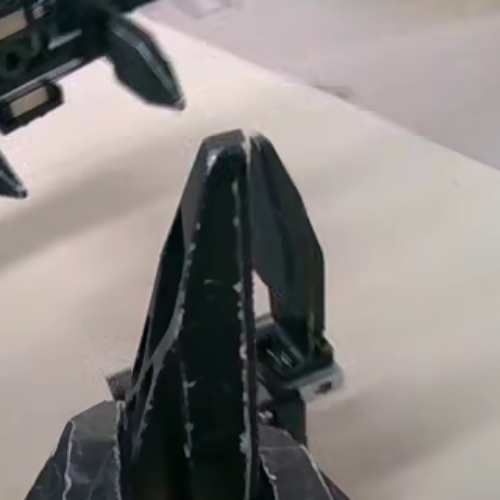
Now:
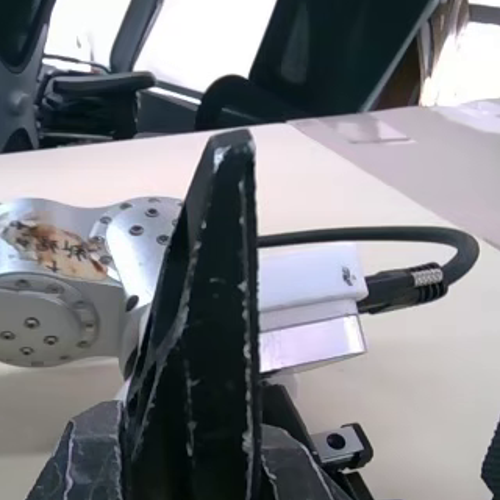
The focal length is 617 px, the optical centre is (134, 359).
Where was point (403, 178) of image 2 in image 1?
[246, 44]
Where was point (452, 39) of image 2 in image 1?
out of view
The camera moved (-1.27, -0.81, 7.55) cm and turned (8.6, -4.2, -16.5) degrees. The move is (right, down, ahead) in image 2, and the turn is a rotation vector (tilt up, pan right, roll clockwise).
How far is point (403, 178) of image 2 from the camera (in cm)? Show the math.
Match in image 1: (246, 44)
Lens distortion: small
Without the rotation = (246, 44) rotated by (-8.6, 4.2, 16.5) degrees = (354, 195)
Shift in x = 354 - 403 = -49 px
Pixels from centre = 354 - 134 = 220 px
Depth = (focal length · move right - pixels from centre · move ahead) / shift = (617 · (-1.27) - 220 · 7.55) / (-49) = (-783.59 - 1661) / (-49) = -2444.59 / (-49) = 49.9 cm
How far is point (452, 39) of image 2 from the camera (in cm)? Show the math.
Match in image 1: out of view, so can't triangulate
Depth by eye ≈ 113.0 cm
